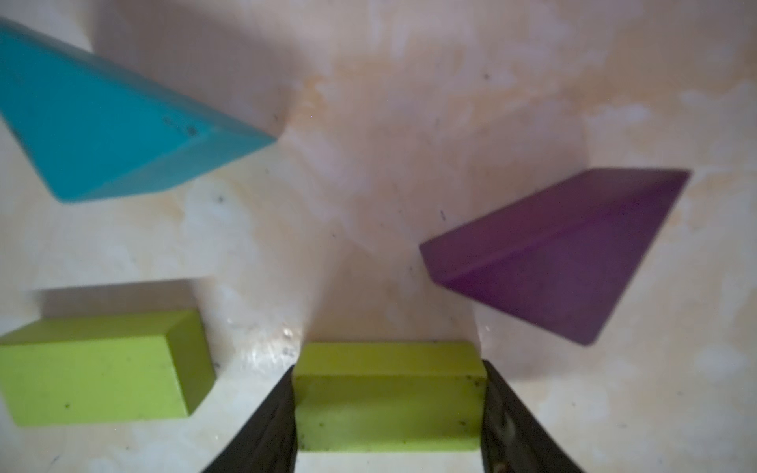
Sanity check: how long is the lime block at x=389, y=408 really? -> Looks like 5.8 centimeters.
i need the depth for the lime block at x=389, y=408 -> I'd say 8.2 centimeters.
